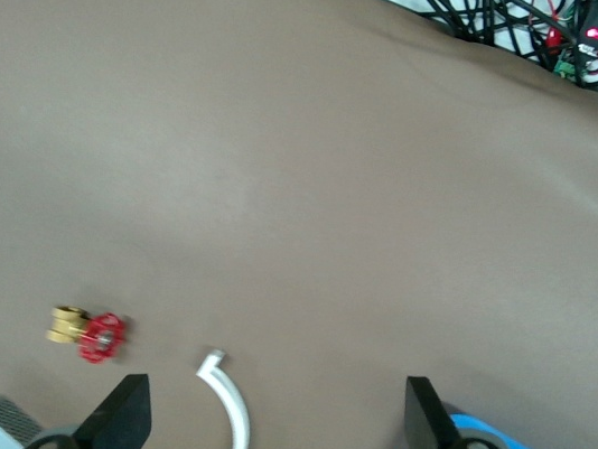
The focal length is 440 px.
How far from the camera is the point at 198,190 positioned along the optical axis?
1.545 feet

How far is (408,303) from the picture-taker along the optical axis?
44.9 cm

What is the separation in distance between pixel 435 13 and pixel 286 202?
260 millimetres

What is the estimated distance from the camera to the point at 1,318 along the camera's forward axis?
47.8 cm

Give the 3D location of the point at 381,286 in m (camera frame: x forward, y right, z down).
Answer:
(0.452, 0.086, 0.065)

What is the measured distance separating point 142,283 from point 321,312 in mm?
196

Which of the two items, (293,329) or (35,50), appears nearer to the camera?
(293,329)

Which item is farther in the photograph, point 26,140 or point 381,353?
point 26,140

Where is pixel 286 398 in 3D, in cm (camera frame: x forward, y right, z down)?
(45.1, -1.4, 18.3)

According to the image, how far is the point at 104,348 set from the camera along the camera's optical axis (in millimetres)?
437

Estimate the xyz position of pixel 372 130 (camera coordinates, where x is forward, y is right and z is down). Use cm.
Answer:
(46.3, 7.8, -10.0)

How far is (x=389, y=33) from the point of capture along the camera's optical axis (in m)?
0.47

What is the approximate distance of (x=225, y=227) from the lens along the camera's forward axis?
0.47 metres

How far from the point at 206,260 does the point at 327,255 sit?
0.13 m

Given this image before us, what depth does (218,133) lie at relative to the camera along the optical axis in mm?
473

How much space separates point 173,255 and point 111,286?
0.249ft

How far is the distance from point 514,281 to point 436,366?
4.72 inches

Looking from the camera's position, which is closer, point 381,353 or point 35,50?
point 381,353

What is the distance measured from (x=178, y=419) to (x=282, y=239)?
0.22 m

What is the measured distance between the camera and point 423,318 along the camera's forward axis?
447 mm

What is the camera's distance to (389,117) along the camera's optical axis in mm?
462
